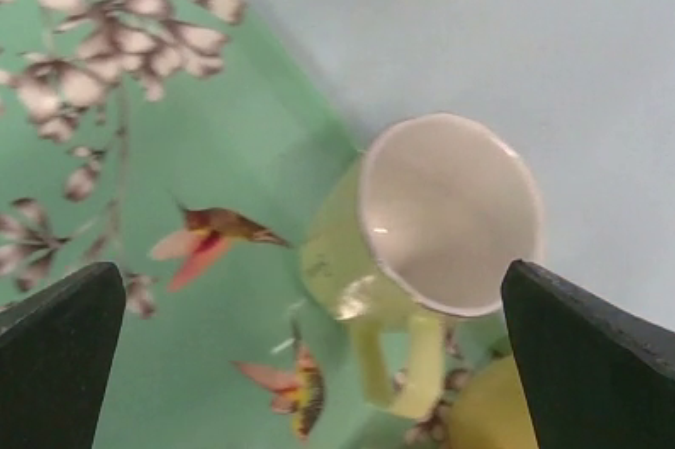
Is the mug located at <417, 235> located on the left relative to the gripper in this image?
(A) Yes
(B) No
B
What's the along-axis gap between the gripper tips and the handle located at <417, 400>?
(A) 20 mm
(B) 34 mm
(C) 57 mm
A
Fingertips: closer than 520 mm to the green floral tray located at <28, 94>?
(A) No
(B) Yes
B
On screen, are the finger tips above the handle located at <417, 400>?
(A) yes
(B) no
A
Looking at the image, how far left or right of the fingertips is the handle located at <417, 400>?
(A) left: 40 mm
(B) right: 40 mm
B
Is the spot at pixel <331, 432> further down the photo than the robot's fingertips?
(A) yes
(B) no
A
